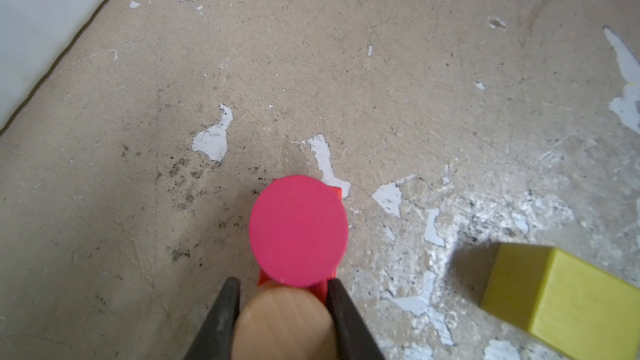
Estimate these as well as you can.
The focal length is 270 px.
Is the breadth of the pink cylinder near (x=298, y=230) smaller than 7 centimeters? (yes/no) Yes
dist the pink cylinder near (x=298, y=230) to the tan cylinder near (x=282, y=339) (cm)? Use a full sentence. In the real scene, the pink cylinder near (x=298, y=230) and the tan cylinder near (x=282, y=339) are separated by 2.7 centimeters, point to point.
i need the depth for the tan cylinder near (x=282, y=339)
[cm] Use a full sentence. Measured from the camera, the tan cylinder near (x=282, y=339) is 7.3 centimeters away.
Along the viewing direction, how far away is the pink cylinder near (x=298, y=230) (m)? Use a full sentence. In this image, the depth of the pink cylinder near (x=298, y=230) is roughly 0.079 meters.
